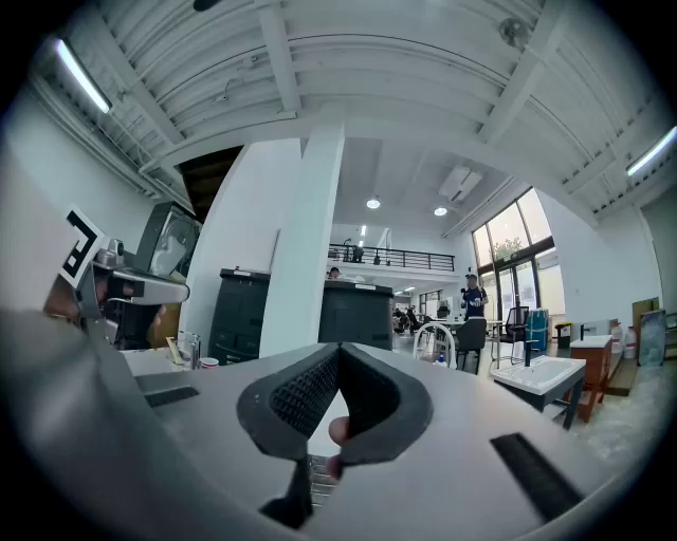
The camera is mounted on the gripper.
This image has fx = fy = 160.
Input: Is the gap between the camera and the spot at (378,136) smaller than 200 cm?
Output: yep
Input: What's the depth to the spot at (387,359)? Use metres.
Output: 0.080 m
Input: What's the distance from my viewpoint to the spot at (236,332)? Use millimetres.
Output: 901 mm
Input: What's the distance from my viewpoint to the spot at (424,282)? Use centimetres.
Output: 620.4 cm
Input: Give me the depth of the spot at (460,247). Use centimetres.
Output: 582.0 cm
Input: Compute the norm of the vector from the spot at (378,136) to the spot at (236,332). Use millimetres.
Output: 1934 mm
